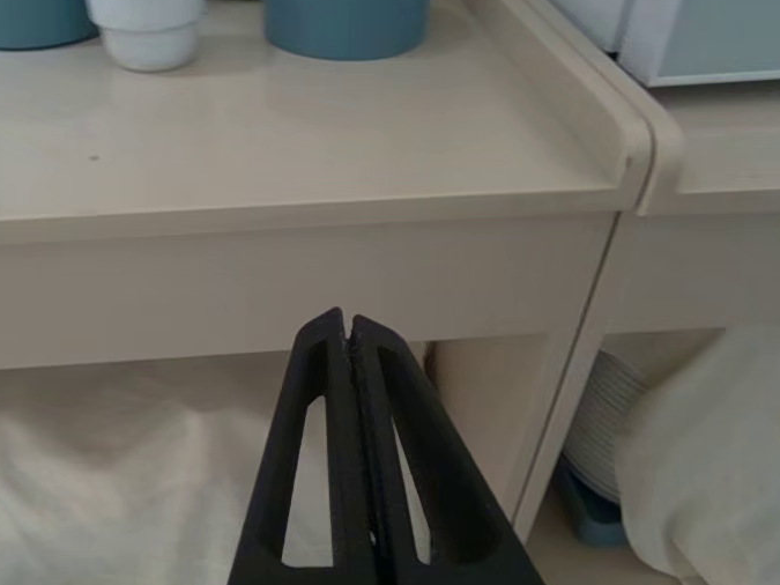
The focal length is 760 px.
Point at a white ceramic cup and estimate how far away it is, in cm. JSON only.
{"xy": [141, 1], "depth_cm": 45.9}
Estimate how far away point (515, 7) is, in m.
0.500
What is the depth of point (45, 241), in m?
0.373
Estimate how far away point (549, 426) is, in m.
0.519
